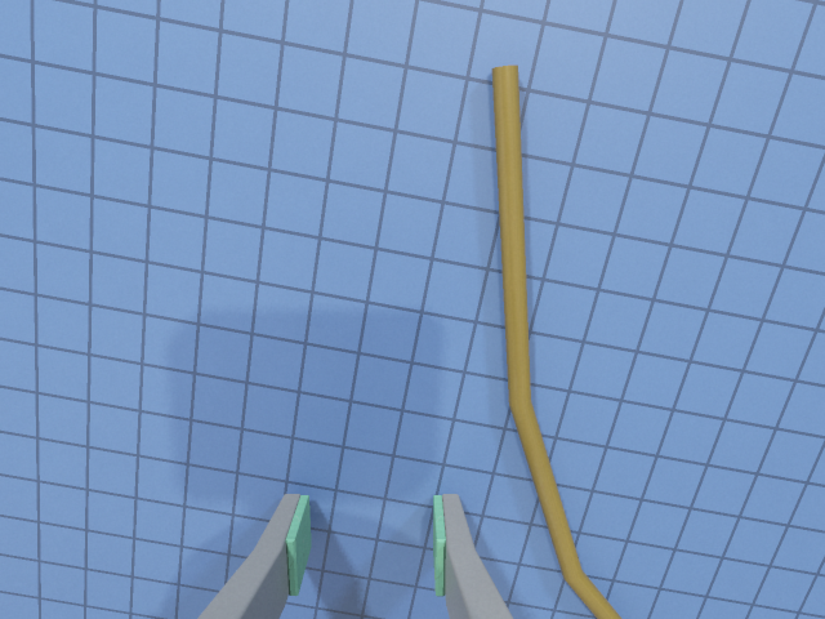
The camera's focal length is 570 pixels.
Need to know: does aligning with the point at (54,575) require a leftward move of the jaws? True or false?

True

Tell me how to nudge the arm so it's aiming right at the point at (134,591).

2.5 inches to the left / 1.0 inches down

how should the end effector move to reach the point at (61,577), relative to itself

3.3 inches to the left / 0.8 inches down / 0.2 inches forward

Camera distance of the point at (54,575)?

6.0 inches

